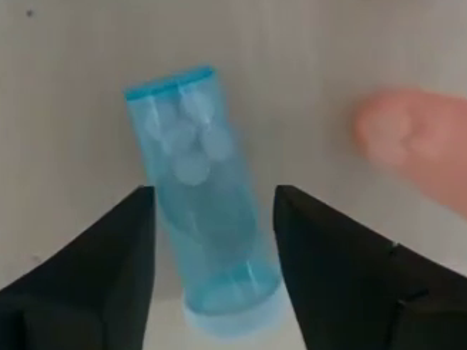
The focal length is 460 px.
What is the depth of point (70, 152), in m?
0.126
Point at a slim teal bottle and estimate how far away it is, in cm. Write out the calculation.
Position in the image: (195, 194)
Endpoints: (169, 77), (245, 329)
Span in pixels = sqrt((245 - 169)**2 + (329 - 77)**2) = 263 px
Real span ~ 7.0 cm
Depth = focal length * real span / span in pixels = 460 * 7.0 / 263 = 12.2 cm
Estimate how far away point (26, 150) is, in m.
0.126
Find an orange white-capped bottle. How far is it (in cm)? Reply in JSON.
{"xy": [452, 157], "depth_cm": 8.2}
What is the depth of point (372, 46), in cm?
12.2
